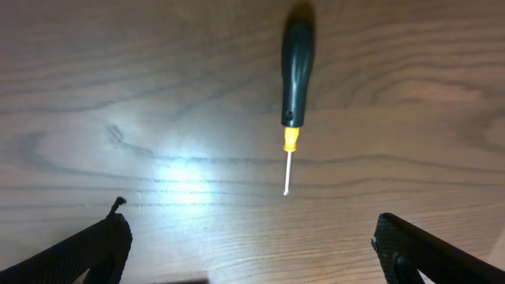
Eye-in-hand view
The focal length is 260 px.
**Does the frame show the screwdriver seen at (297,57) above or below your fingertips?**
above

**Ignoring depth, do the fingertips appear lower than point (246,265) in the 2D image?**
no

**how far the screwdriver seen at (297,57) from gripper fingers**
12.2 centimetres

